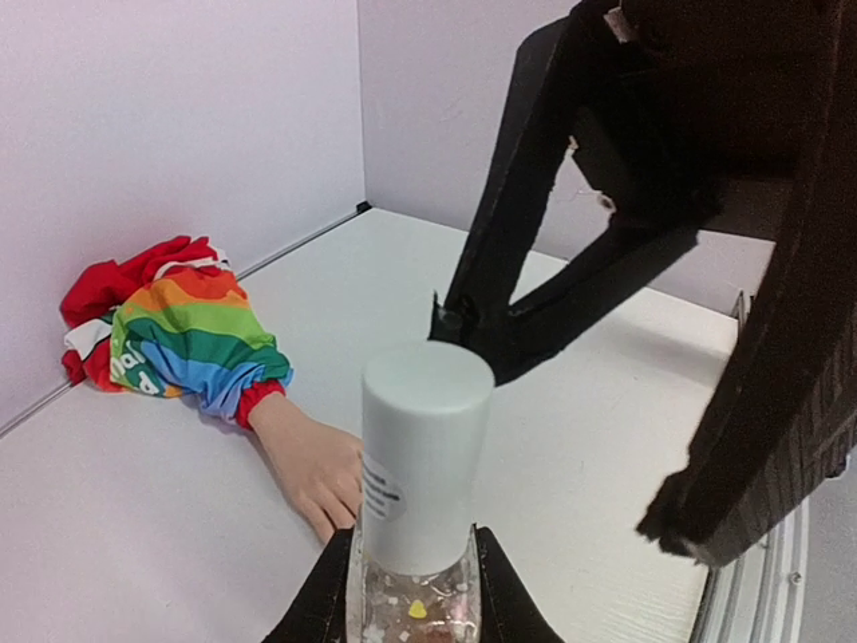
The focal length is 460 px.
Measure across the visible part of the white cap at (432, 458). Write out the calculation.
Actual size ≈ 1.6 cm
Edges: (365, 458), (477, 459)
Size in the image = √((477 − 365)² + (459 − 458)²) = 112 px
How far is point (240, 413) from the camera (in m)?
0.409
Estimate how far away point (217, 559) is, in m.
0.317
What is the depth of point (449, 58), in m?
0.693
